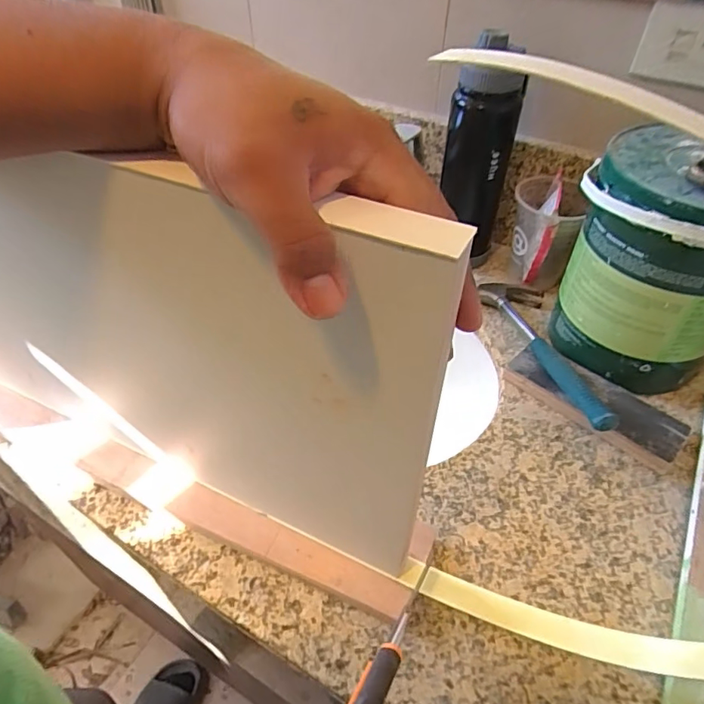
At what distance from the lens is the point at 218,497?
446 mm

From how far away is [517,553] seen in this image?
43.1 cm

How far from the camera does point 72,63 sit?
0.636 feet

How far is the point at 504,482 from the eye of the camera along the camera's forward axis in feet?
1.565

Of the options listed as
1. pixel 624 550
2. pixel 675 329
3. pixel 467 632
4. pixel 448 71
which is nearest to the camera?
pixel 467 632

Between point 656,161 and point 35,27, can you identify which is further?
point 656,161

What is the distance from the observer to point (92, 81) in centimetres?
19.9

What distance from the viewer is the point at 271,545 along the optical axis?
416 millimetres

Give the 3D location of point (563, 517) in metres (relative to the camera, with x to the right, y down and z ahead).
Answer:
(0.188, 0.147, 0.453)

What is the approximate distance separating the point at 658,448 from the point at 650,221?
0.700ft

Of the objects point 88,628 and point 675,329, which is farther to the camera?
point 88,628

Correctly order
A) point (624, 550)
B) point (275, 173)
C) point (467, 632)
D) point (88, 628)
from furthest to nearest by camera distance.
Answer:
point (88, 628) > point (624, 550) > point (467, 632) > point (275, 173)

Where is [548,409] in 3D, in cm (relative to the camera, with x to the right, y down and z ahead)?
(20.6, 6.0, 53.4)

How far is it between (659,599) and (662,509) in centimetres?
8.4

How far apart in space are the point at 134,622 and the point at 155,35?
4.341 feet

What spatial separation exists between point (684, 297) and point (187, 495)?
47.4cm

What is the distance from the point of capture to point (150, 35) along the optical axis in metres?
0.192

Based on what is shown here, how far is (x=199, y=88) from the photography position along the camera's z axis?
18.7 cm

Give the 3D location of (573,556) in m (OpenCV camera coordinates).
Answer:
(0.187, 0.172, 0.429)

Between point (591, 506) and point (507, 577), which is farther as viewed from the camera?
point (591, 506)

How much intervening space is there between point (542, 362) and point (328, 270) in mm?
420

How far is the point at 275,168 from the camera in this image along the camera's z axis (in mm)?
173

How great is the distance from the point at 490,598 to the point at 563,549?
97 millimetres
